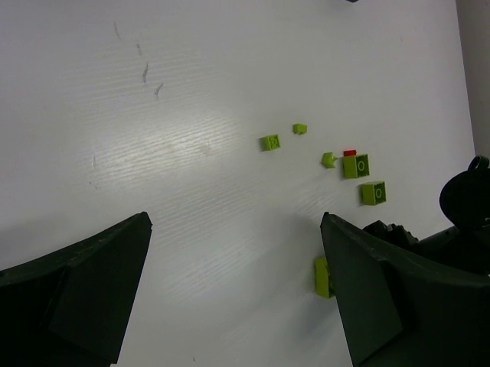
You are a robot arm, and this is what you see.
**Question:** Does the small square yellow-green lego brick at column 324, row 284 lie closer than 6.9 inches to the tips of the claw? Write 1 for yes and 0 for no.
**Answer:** 0

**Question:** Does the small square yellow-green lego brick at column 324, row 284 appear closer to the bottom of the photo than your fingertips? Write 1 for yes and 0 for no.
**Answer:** 1

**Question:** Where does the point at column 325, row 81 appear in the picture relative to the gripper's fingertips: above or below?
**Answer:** above

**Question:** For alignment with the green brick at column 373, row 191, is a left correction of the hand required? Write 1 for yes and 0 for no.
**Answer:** 0

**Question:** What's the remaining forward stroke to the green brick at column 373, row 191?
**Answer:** 7.4 inches

